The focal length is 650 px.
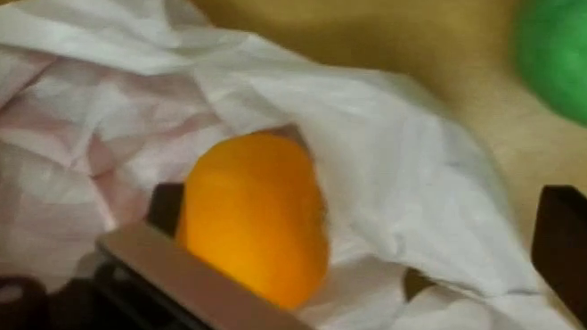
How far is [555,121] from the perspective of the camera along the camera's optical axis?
1.015ft

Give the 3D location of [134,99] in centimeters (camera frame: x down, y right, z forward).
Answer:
(-3.1, -7.6, 30.5)

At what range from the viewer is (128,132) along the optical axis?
0.310 m

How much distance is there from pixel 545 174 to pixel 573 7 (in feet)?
0.336

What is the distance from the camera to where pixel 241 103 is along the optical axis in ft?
0.968

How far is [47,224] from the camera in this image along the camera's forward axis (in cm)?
34.0

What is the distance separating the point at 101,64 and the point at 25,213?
0.095m

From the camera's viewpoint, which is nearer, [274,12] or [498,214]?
[498,214]

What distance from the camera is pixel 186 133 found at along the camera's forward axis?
1.016ft

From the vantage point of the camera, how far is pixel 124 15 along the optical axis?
27.9 cm

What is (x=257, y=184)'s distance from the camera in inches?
10.07

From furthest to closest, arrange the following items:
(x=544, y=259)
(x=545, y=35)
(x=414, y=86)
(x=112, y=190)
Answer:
(x=112, y=190)
(x=414, y=86)
(x=545, y=35)
(x=544, y=259)

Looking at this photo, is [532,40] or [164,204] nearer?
[164,204]

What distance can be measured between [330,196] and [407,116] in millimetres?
50

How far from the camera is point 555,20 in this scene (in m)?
0.242

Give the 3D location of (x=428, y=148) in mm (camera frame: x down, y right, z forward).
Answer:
(-7, 53, 266)

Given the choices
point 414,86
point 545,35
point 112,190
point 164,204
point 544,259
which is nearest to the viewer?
point 164,204

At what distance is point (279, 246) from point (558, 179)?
146 mm

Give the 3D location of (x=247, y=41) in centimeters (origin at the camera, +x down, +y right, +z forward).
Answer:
(-5.6, -2.1, 29.3)

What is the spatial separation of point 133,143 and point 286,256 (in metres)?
0.104

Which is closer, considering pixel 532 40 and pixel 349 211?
pixel 532 40

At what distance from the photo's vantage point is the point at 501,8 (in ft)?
0.970

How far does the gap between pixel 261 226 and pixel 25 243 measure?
0.162 m
